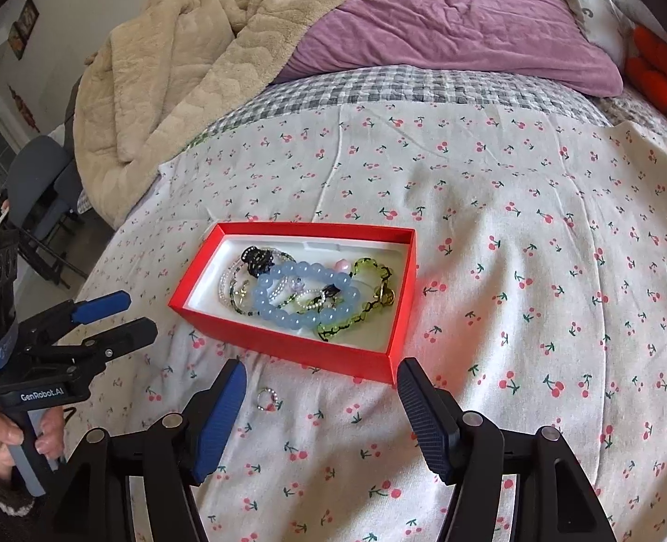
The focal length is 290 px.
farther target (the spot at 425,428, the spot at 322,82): the spot at 322,82
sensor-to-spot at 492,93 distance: 30 centimetres
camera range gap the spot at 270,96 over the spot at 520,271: 27 centimetres
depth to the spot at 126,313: 30 centimetres
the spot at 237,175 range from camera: 38 centimetres
